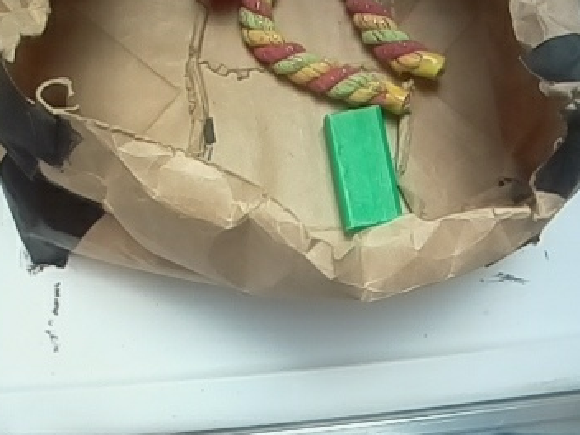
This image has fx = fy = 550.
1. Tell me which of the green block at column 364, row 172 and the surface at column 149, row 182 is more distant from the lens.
the green block at column 364, row 172
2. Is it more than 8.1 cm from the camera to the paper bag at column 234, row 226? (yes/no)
yes
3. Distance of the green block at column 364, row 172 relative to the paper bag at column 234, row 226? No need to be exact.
12 cm
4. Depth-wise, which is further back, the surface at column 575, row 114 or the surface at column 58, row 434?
the surface at column 58, row 434
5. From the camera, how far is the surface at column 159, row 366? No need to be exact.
27 cm
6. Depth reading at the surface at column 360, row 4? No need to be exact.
30 cm
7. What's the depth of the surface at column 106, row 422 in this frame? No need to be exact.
26 cm
